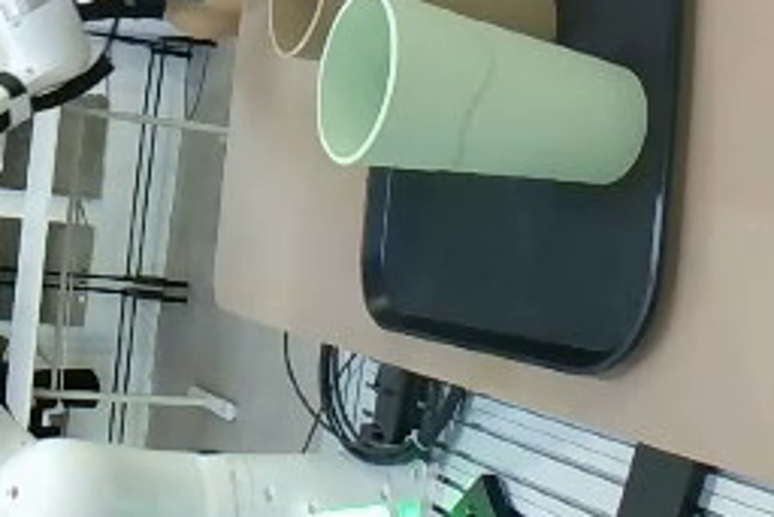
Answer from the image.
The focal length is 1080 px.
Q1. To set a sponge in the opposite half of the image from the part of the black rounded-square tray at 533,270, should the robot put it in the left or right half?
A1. left

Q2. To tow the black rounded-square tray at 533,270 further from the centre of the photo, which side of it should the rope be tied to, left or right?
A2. right

